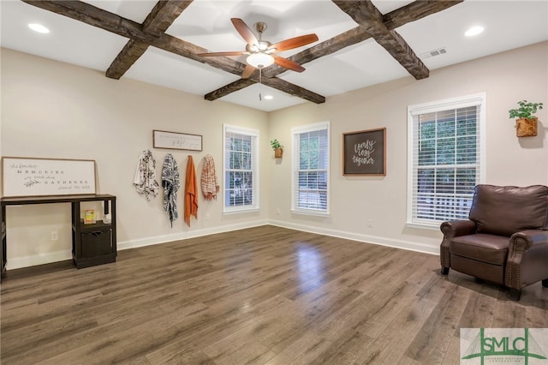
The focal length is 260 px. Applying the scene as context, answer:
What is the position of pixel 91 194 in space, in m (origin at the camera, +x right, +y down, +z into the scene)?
(-2.66, 0.18, 3.82)

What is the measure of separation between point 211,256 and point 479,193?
11.8 feet

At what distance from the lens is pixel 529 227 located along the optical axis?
2797mm

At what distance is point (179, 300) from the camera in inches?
96.3

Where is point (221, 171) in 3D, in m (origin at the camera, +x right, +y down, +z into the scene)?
(-1.10, -0.22, 5.49)

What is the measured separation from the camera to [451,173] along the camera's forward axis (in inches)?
151

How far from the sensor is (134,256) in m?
3.80

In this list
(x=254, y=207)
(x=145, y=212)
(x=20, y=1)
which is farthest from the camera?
(x=254, y=207)

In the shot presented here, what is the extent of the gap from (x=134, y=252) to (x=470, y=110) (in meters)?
5.32

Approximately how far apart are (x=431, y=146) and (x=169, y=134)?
435 cm

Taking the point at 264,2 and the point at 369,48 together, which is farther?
the point at 369,48

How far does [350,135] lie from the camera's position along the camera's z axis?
4.90 meters

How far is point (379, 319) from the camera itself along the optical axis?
2121mm

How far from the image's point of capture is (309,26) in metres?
2.79

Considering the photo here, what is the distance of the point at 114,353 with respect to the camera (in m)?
1.71

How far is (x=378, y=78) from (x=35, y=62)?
4927 mm

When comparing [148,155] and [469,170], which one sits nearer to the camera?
[469,170]

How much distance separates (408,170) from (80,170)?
497 centimetres

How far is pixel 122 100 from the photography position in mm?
4203

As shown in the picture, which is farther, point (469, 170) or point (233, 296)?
point (469, 170)

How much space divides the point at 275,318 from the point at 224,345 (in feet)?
1.59

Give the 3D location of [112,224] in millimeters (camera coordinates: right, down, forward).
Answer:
(-2182, 561, 3549)

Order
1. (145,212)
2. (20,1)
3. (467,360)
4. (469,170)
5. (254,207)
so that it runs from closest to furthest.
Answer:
1. (467,360)
2. (20,1)
3. (469,170)
4. (145,212)
5. (254,207)
